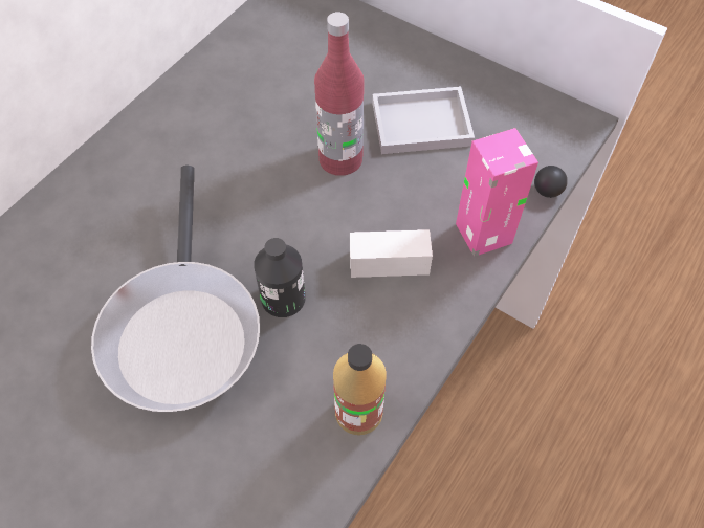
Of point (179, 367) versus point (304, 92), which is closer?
point (179, 367)

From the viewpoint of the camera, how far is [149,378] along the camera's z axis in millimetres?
1100

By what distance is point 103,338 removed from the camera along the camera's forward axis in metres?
1.105

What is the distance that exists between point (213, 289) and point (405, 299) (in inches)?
11.66

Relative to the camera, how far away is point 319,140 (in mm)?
1262

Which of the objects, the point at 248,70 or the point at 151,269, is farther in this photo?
the point at 248,70

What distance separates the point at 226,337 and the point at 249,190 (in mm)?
279

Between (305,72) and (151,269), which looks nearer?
(151,269)

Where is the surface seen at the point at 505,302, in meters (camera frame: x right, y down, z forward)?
(0.417, 0.104, 2.070)

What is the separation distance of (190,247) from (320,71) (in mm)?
333

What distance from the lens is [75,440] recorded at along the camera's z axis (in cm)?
105.6

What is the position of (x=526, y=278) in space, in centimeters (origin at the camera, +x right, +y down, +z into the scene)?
(44.2, 3.6, 192.9)

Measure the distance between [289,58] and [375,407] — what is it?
2.481ft

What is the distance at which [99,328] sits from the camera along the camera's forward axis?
1.102 meters

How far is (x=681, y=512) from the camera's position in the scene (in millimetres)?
1824

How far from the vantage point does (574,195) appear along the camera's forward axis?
1.604 meters

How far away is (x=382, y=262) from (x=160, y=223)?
0.377m

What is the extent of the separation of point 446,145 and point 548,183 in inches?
7.63

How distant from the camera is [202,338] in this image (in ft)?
3.719

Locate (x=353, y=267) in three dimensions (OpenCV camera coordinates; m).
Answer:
(0.002, 0.006, 1.170)

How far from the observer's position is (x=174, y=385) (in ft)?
3.592
